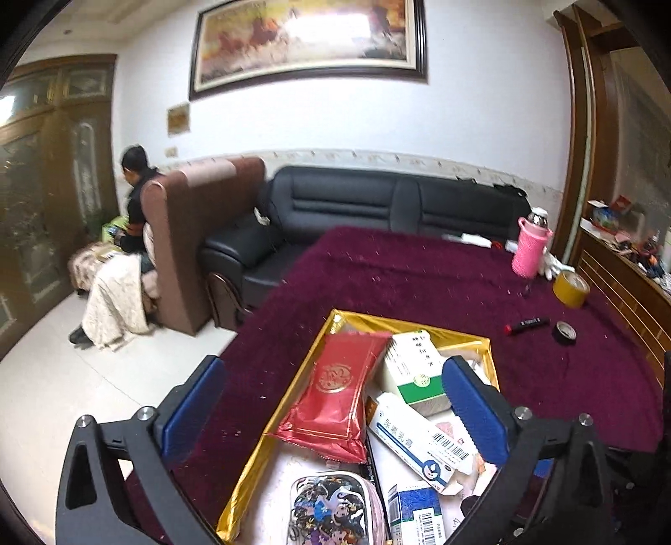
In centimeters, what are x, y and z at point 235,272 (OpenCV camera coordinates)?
(-50.3, -5.0, 124.8)

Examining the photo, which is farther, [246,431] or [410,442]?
[246,431]

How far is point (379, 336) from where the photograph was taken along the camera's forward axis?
0.286 m

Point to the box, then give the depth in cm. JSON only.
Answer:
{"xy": [274, 428], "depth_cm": 19.7}

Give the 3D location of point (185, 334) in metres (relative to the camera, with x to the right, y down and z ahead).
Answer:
(-0.911, 0.320, 1.370)

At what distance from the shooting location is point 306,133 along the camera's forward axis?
5.272ft

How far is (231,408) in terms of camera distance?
245mm

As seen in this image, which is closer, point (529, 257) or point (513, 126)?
point (529, 257)

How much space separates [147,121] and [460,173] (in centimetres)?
288.6

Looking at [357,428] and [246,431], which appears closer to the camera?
[357,428]

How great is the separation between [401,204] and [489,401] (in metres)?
1.520

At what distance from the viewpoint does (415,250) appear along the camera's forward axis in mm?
651

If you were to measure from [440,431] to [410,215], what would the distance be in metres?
1.436

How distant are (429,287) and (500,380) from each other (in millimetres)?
247

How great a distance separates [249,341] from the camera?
1.122ft

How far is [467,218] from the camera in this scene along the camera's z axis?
1.421m

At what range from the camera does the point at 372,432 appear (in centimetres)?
23.2

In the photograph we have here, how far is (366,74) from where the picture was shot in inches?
51.75
